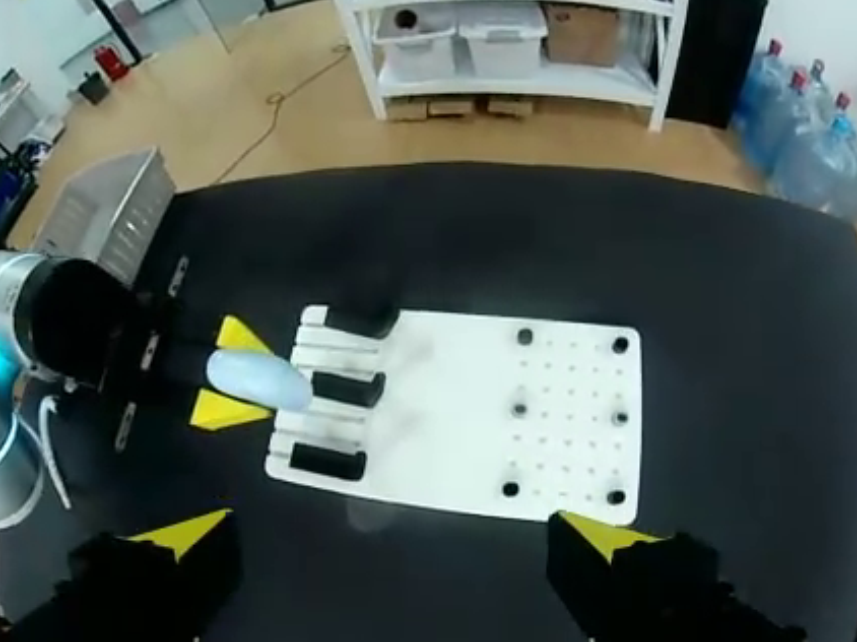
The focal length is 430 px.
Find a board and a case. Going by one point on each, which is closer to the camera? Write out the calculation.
Board: at (569, 460), depth ~ 29.9 cm
Case: at (262, 382), depth ~ 19.5 cm
Compare the depths: 19.5 < 29.9
Answer: case
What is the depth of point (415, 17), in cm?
105.5
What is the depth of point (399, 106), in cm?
152.9
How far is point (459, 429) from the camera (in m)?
0.323
